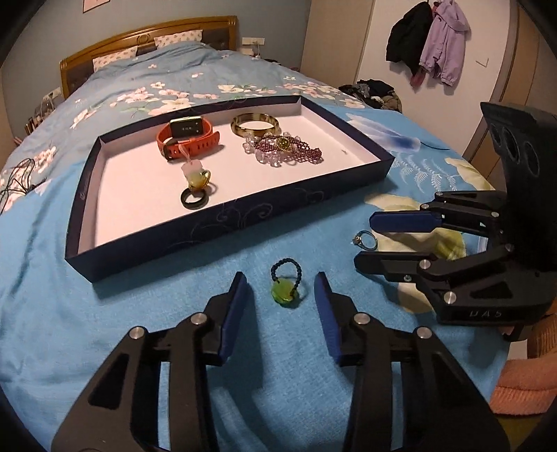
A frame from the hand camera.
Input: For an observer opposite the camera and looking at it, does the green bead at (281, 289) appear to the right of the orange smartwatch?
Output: No
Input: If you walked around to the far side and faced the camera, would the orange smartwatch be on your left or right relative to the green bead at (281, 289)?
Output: Right
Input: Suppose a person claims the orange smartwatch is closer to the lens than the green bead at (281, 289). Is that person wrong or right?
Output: Wrong
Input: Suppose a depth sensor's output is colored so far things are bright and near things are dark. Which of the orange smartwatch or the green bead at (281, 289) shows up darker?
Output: The green bead
